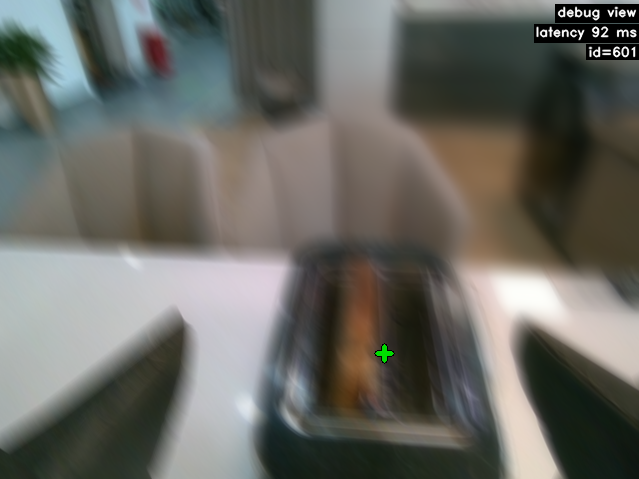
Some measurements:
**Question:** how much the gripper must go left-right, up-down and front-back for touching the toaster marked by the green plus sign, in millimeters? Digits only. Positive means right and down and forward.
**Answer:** (39, 141, 131)

